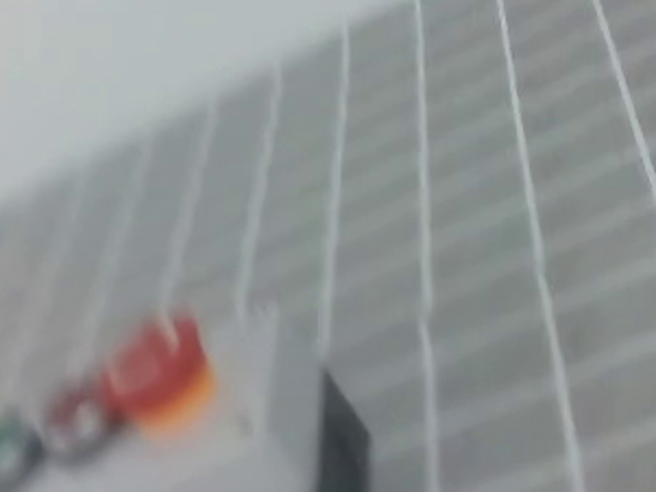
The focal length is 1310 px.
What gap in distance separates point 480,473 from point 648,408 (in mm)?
56

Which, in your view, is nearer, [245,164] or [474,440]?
[474,440]

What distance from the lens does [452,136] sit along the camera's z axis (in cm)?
60.9

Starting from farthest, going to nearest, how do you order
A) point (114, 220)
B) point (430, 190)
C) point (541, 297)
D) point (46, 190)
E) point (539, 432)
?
point (46, 190) > point (114, 220) > point (430, 190) > point (541, 297) > point (539, 432)

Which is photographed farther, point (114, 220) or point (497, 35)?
point (114, 220)

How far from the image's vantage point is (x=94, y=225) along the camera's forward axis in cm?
76.2

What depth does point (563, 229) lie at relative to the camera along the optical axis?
50.4cm

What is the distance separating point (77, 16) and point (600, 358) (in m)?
0.47

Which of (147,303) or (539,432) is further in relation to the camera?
(147,303)

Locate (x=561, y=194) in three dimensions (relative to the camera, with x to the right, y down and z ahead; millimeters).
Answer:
(91, -20, 522)

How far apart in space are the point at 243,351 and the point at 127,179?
1.272 feet

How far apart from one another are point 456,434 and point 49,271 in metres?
0.37

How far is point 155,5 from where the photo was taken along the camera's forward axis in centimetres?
79.4

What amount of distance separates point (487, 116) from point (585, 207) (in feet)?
0.37

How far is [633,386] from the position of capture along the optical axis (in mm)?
417

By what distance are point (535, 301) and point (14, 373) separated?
1.001 ft

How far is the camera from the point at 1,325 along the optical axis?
72.5 cm

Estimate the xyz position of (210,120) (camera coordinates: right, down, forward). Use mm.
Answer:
(-71, -76, 792)

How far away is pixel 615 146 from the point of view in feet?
1.73

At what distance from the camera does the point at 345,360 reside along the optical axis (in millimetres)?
514

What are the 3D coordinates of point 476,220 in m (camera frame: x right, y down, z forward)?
(0.060, -0.010, 0.541)

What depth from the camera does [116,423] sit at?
16.51 inches

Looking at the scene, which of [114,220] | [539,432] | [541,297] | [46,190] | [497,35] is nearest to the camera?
[539,432]
